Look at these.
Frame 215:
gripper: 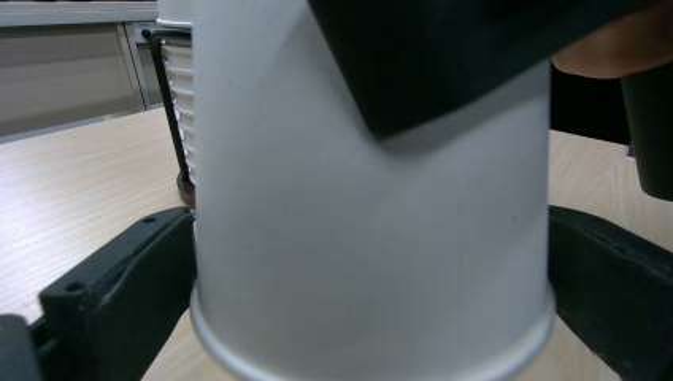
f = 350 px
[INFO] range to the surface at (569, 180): 12.8 inches
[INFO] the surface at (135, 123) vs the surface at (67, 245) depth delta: 8.4 inches
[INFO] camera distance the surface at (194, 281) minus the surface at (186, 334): -3.7 inches
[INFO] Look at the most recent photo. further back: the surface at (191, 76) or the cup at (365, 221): The surface at (191, 76)
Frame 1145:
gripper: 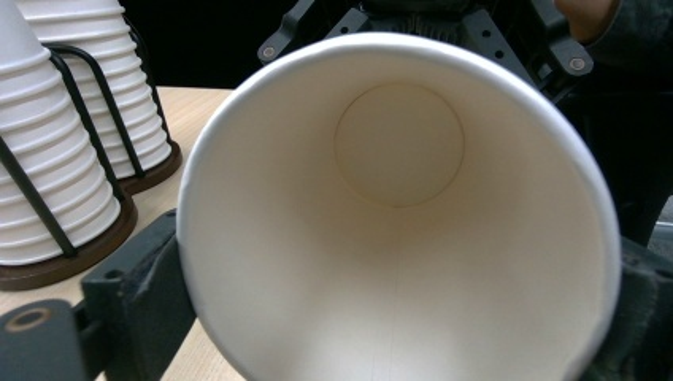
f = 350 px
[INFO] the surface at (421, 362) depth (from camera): 3.4 inches
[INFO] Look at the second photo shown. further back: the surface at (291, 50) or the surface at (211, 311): The surface at (291, 50)
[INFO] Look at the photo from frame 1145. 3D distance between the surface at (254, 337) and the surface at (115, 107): 10.9 inches
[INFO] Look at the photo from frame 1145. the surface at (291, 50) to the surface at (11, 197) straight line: 7.6 inches
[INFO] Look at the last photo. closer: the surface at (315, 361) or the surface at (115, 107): The surface at (315, 361)
